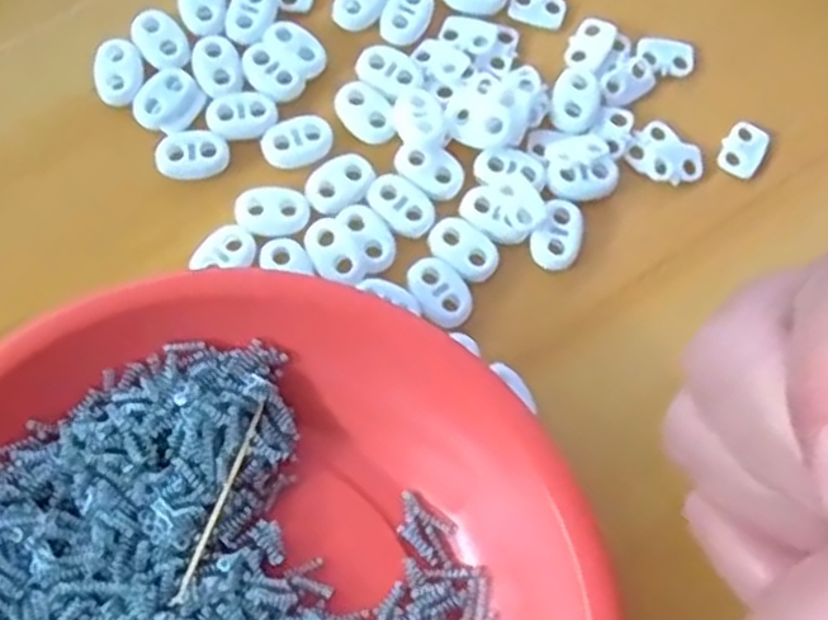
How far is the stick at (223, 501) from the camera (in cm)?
25.3
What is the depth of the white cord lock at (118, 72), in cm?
29.8
